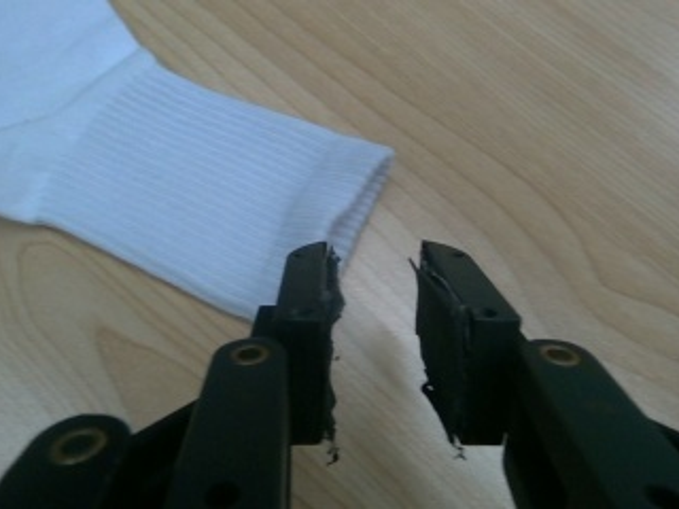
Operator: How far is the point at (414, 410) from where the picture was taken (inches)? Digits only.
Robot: 5.3
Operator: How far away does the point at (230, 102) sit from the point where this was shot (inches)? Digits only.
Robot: 6.7
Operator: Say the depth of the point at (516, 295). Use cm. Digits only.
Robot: 14.6
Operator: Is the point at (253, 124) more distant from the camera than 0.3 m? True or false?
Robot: false
